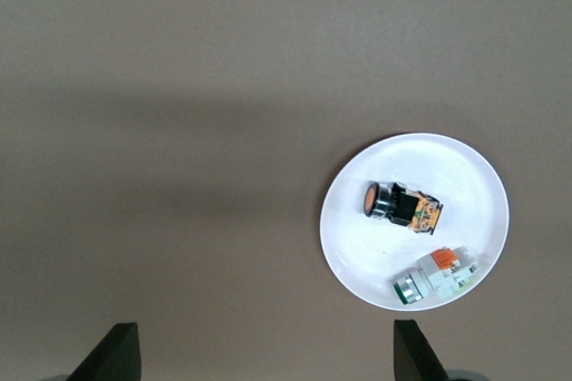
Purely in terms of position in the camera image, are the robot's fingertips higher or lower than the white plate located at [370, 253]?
The robot's fingertips are lower in the camera image.
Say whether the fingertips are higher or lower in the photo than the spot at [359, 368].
In the photo, the fingertips appear higher than the spot at [359, 368].
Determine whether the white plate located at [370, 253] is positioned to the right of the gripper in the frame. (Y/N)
Y
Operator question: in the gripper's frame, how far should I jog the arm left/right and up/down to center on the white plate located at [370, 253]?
The in-plane displacement from the gripper axis to the white plate located at [370, 253] amounts to 91mm to the right and 56mm down.
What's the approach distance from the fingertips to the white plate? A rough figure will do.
The gripper's remaining advance to be level with the white plate is 274mm.
